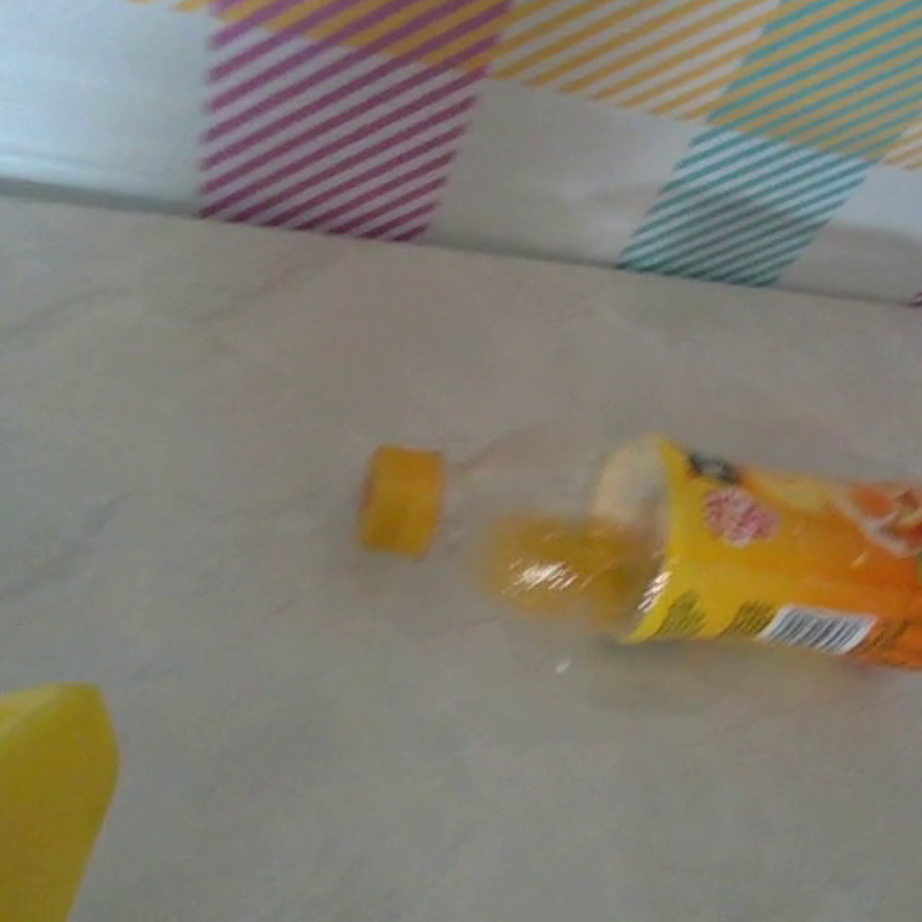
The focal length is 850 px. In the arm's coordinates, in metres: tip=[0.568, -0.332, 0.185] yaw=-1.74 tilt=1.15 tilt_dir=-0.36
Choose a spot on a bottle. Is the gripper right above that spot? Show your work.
Bottle: pixel (774, 557)
Going straight down, the gripper lands at: (289, 904)
Gap right in the picture ≈ 0.114 m
Gap up in the picture ≈ 0.085 m
Picture right, in the arm's axes = (cos(yaw), sin(yaw)) = (cos(-1.74), sin(-1.74)) = (-0.168, -0.986)
Picture up, in the arm's axes = (-sin(yaw), cos(yaw)) = (0.986, -0.168)
Move = gap right · picture right + gap up · picture up = 0.114 · (-0.168, -0.986) + 0.085 · (0.986, -0.168) = (0.065, -0.127) m
New position = tip + move = (0.568, -0.332) + (0.065, -0.127) = (0.633, -0.459) m
Distance to move = √(0.065² + (-0.127)²) = 0.143 m
Lined up (within 0.02 m)? 0.143 ≥ 0.02, so no
